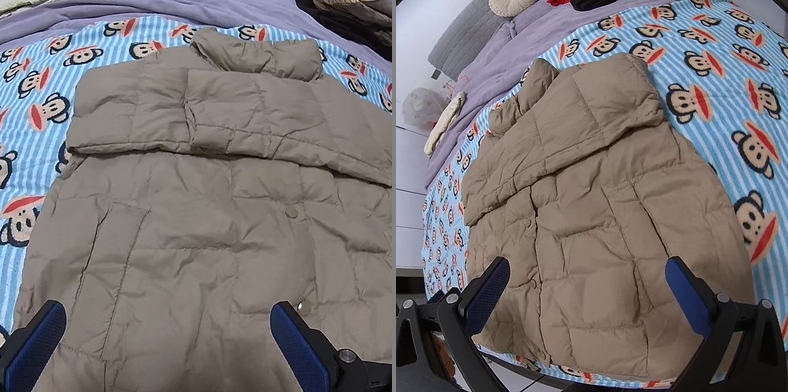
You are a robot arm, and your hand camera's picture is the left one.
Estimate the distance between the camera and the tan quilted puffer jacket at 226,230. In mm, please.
That's 224 mm.

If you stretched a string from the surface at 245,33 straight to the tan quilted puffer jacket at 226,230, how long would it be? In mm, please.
They're about 481 mm apart.

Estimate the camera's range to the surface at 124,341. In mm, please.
Roughly 173 mm from the viewpoint.

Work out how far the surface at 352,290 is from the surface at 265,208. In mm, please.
That's roughly 134 mm.

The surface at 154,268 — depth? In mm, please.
About 211 mm from the camera.

